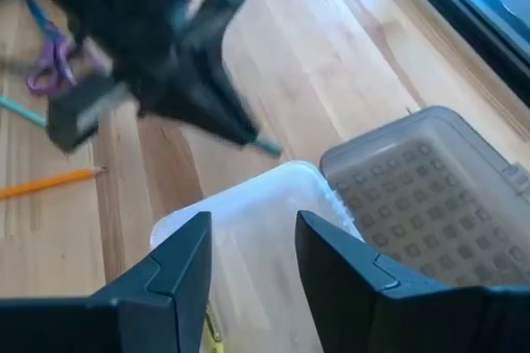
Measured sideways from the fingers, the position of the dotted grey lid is 0.170m to the right.
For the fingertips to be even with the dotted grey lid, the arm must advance 0.142m.
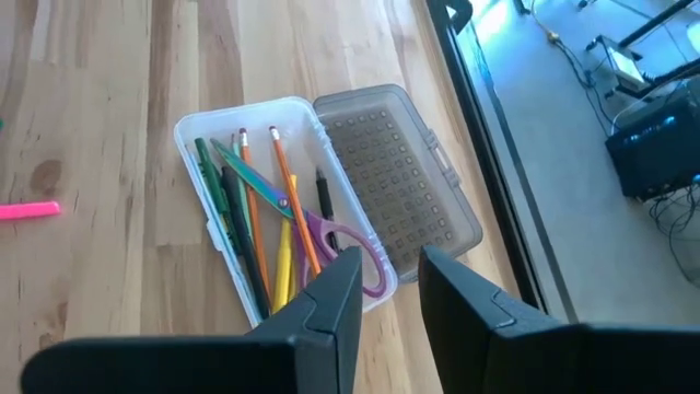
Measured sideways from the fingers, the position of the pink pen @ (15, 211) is 0.250m to the left.
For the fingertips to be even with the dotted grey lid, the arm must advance 0.307m.
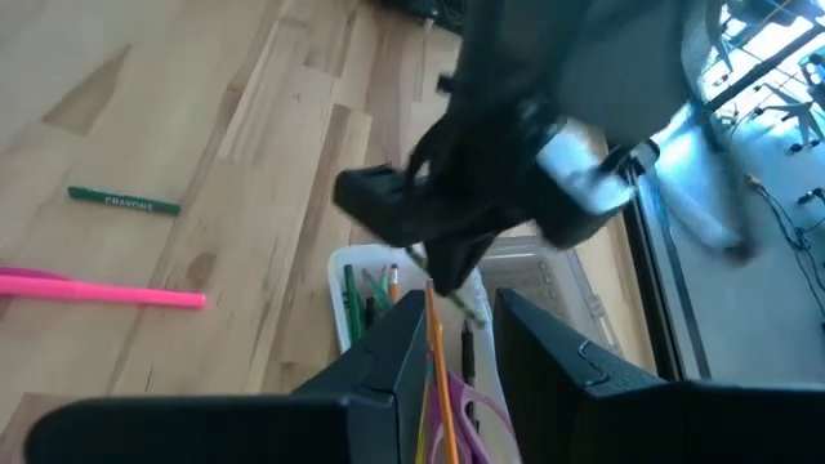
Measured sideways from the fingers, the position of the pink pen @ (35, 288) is 0.258m to the left.
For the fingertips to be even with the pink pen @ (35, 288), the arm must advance 0.140m.
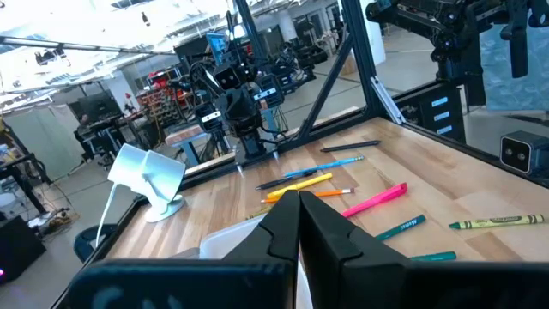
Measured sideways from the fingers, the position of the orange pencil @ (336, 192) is 0.096m to the right.
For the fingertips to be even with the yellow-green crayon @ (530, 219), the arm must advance 0.171m.
